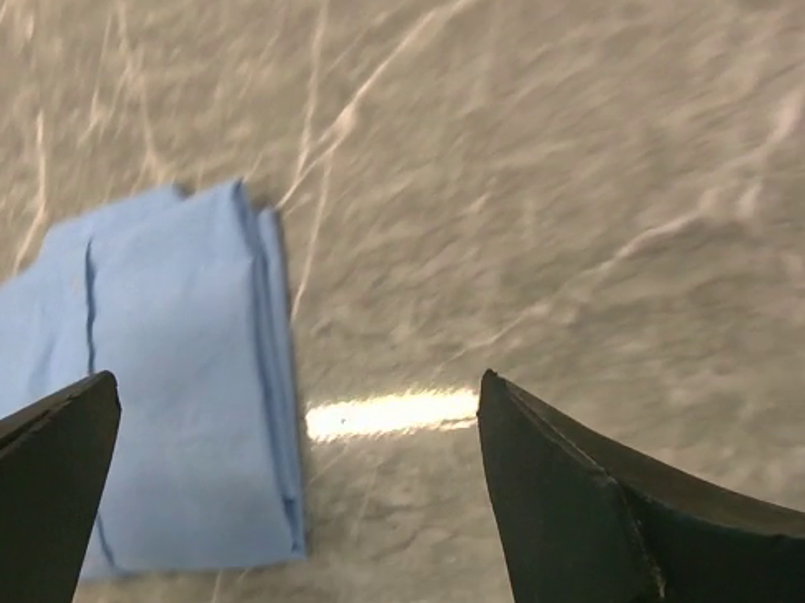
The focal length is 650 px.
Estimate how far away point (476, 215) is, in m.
0.345
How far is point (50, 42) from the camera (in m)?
0.553
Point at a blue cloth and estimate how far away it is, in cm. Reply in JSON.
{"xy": [156, 289], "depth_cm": 39.9}
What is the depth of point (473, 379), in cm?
32.7
